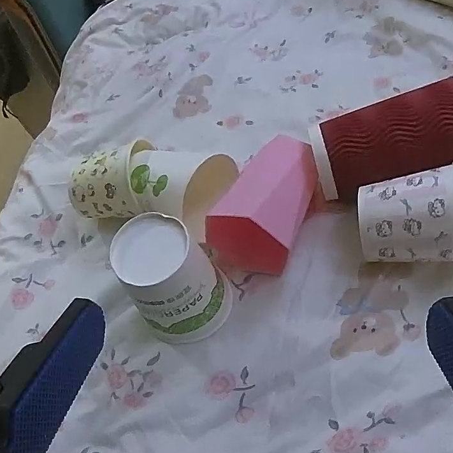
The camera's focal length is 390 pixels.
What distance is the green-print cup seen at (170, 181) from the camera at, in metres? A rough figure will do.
0.28 m, roughly.
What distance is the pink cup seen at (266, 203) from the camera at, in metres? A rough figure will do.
0.26 m, roughly.
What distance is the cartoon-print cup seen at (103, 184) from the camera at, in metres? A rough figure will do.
0.30 m, roughly.
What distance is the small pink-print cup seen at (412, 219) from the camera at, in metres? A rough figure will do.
0.23 m, roughly.
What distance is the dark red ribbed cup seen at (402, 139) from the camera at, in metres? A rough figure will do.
0.26 m, roughly.
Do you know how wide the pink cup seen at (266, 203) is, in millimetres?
It measures about 56 mm.
